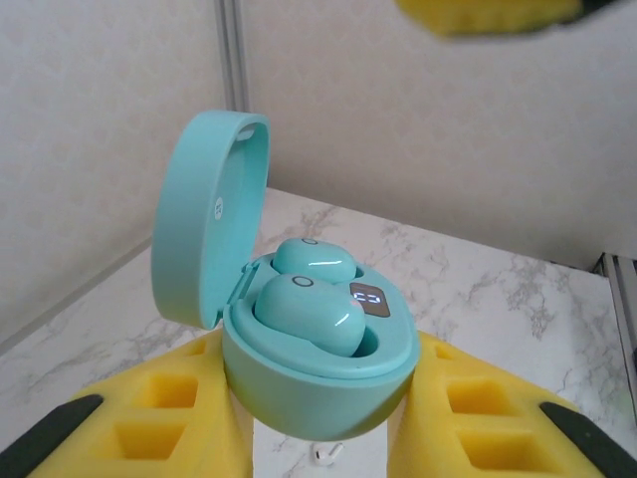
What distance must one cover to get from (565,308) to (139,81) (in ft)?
2.361

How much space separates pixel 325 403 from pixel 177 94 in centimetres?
71.1

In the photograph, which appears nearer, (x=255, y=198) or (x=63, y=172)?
(x=255, y=198)

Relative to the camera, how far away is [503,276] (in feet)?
1.994

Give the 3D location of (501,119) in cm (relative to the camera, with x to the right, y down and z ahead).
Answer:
(29.6, -19.1, 61.9)

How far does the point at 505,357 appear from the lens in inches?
19.14

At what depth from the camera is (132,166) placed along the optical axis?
62.6 centimetres

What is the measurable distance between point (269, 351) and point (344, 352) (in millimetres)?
13

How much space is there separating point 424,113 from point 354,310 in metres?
0.666

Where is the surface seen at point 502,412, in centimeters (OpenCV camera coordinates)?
(3.0, 2.8, 6.2)

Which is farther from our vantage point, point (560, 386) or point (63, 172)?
point (63, 172)

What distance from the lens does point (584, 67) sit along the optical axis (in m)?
0.537

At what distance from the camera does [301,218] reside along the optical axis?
73.1cm

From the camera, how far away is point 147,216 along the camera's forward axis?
689mm

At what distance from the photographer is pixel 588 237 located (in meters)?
0.658

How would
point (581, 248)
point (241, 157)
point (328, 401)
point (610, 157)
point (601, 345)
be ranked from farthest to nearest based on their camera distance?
1. point (581, 248)
2. point (610, 157)
3. point (601, 345)
4. point (241, 157)
5. point (328, 401)

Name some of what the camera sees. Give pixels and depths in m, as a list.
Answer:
- white earbud [323, 453]: 0.386 m

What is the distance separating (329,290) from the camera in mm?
71
